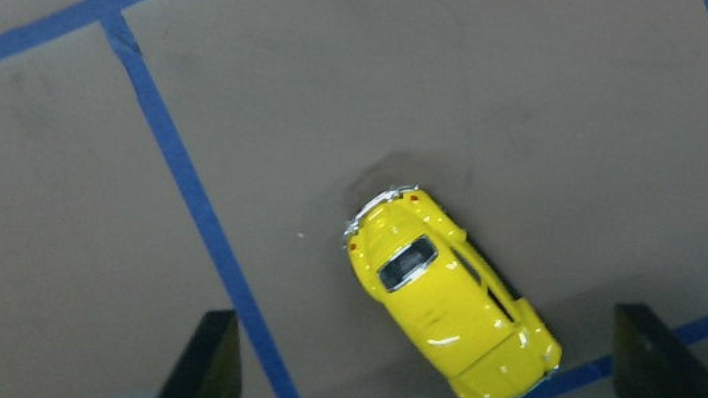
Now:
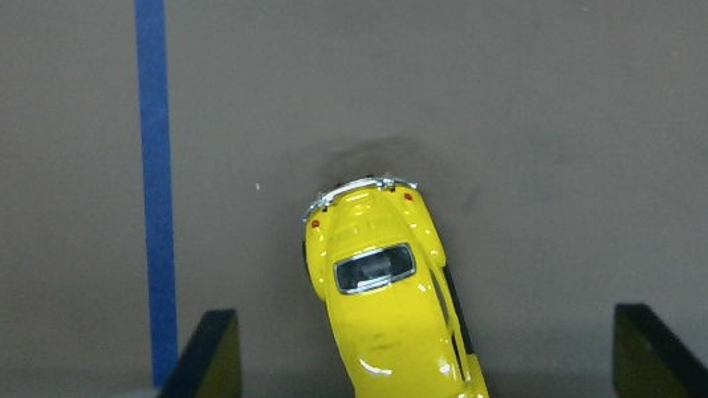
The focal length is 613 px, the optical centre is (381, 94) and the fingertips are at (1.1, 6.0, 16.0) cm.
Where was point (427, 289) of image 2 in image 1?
[453, 264]
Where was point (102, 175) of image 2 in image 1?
[183, 273]
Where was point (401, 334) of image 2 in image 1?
[445, 305]
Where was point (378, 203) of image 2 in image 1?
[393, 212]
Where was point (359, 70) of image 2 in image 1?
[340, 115]
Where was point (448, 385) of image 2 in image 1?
[499, 329]
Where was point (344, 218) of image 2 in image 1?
[371, 234]
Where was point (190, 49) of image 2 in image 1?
[208, 153]
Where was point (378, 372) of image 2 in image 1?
[444, 342]
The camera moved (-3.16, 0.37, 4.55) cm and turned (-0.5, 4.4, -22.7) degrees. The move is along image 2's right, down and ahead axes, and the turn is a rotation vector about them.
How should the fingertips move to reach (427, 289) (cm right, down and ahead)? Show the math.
In image 1: (453, 264)
Lens distortion: small
Without the rotation = (453, 264) rotated by (0.5, -4.4, 22.7) degrees = (337, 263)
Shift in x = 337 − 427 = -90 px
Pixels from centre = 337 − 381 = -44 px
Depth = (focal length × move right − pixels from centre × move ahead) ÷ shift = (613 × (-3.16) − (-44) × 4.55) ÷ (-90) = (-1937.08 − (-200.2)) ÷ (-90) = -1736.88 ÷ (-90) = 19.3 cm
Right of the camera = (x − centre x) × depth ÷ focal length = (427 − 381) × 19.3 ÷ 613 = 1.4 cm
Down from the camera = (y − centre y) × depth ÷ focal length = (289 − 94) × 19.3 ÷ 613 = 6.1 cm
Offset = (right, down, depth) − fingertips = (1.4, 6.1, 19.3) − (1.1, 6.0, 16.0) = (0.3, 0.1, 3.3) cm
Would the fingertips close on that exact spot? no
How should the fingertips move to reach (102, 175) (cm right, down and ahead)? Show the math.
In image 1: (183, 273)
Lens distortion: small
Without the rotation = (183, 273) rotated by (0.5, -4.4, 22.7) degrees = (76, 171)
Shift in x = 76 − 102 = -26 px
Pixels from centre = 76 − 381 = -305 px
Depth = (focal length × move right − pixels from centre × move ahead) ÷ shift = (613 × (-3.16) − (-305) × 4.55) ÷ (-26) = (-1937.08 − (-1387.75)) ÷ (-26) = -549.33 ÷ (-26) = 21.1 cm
Right of the camera = (x − centre x) × depth ÷ focal length = (102 − 381) × 21.1 ÷ 613 = -9.6 cm
Down from the camera = (y − centre y) × depth ÷ focal length = (175 − 94) × 21.1 ÷ 613 = 2.8 cm
Offset = (right, down, depth) − fingertips = (-9.6, 2.8, 21.1) − (1.1, 6.0, 16.0) = (-10.7, -3.2, 5.1) cm
Would the fingertips close on that exact spot? no
